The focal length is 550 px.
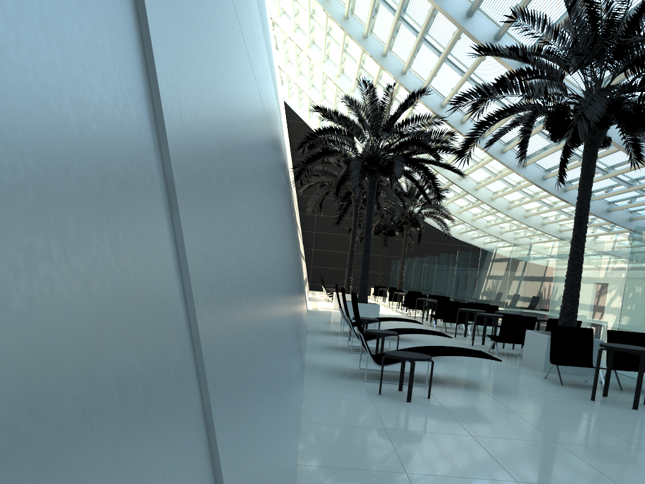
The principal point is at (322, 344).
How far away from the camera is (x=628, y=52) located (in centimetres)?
843

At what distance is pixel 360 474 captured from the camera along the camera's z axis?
3.90 m

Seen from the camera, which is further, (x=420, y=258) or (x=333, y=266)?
(x=333, y=266)

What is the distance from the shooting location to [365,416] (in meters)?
5.54

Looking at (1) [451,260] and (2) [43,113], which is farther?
(1) [451,260]

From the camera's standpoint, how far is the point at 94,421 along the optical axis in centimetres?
72

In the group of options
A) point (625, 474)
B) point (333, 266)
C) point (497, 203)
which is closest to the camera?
point (625, 474)

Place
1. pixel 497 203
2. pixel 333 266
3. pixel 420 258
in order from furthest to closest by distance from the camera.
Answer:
pixel 333 266
pixel 420 258
pixel 497 203

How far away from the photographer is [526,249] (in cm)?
1504

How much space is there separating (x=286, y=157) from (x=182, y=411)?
17.2 m

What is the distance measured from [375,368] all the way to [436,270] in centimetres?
1862

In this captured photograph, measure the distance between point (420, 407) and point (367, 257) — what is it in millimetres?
9908

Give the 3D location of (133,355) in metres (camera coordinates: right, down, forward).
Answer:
(-0.31, 0.02, 0.90)

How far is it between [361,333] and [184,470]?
6.60 meters

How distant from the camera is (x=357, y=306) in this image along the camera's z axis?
7.21m

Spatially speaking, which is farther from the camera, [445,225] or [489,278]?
[445,225]

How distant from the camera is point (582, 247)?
9.92 m

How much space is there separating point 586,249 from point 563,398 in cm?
594

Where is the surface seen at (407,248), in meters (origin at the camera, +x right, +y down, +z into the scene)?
(6.21, -6.95, 39.93)

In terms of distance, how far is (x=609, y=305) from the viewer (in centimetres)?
1089

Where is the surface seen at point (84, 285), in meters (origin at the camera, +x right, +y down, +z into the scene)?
(-0.32, -0.08, 0.75)

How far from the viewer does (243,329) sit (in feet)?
6.93

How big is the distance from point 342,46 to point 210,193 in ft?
79.0
